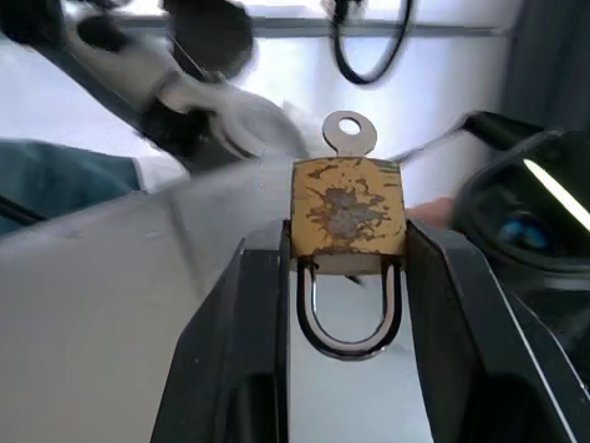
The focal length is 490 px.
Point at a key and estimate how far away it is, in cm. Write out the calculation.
Pixel: (349, 133)
Edge pixels: (323, 133), (376, 133)
Apparent size = 376 - 323 = 53 px
True size ≈ 1.3 cm
Depth = focal length * true size / apparent size = 490 * 1.3 / 53 = 12.0 cm
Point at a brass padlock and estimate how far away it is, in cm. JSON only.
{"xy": [346, 204], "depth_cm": 9.9}
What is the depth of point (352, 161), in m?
0.105
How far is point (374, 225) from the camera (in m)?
0.097
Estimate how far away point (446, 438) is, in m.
0.071
